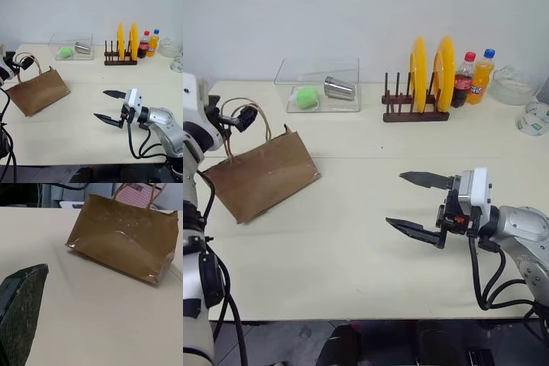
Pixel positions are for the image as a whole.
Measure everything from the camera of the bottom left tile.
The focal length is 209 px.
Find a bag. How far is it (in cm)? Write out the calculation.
Location: (127, 237)
Endpoints: (79, 212), (174, 252)
Size in pixels = √((174 - 79)² + (252 - 212)²) = 103 px
True size ≈ 19.7 cm
Depth = focal length · true size / size in pixels = 209 · 19.7 / 103 = 40.0 cm
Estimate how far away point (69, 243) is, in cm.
43.8
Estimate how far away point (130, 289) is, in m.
0.363
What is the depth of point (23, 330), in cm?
7.3
